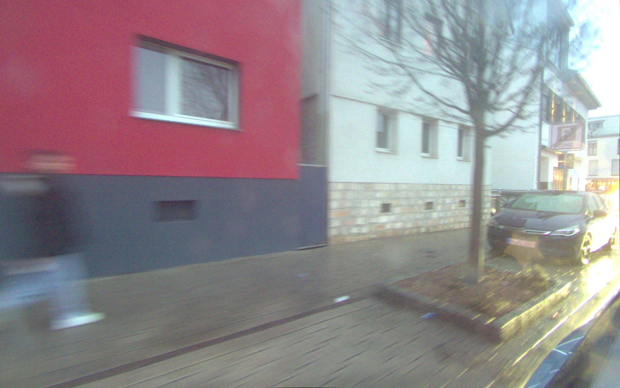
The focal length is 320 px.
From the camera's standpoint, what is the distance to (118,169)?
4.68m

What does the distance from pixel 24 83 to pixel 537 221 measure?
876 cm

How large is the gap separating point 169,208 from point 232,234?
3.92ft

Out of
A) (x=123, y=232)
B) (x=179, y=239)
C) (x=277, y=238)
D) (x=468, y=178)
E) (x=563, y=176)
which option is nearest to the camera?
(x=123, y=232)

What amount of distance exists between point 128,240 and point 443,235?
782 centimetres

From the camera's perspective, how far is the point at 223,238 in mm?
5756

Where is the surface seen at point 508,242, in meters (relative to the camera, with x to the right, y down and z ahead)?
(4.32, 1.08, 6.85)

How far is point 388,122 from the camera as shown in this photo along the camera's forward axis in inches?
355

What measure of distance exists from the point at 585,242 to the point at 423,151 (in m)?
4.61

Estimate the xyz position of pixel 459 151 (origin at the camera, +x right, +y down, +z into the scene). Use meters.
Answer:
(5.48, -1.32, 11.44)

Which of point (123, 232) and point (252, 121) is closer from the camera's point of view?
point (123, 232)

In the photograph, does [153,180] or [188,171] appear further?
[188,171]

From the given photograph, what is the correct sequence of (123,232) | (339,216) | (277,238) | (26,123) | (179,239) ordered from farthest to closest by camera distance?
(339,216)
(277,238)
(179,239)
(123,232)
(26,123)

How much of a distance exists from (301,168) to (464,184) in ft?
21.8

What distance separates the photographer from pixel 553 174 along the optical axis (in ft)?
55.3

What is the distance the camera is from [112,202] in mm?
4659

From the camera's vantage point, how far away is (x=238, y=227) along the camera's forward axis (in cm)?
596

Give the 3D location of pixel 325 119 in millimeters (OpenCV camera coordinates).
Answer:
(449, -1568, 7433)

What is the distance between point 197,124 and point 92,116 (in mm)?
1479

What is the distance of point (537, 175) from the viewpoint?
48.7 feet

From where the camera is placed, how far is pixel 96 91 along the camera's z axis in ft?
14.6

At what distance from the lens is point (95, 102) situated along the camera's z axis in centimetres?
446

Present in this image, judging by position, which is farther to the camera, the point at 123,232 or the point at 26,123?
the point at 123,232
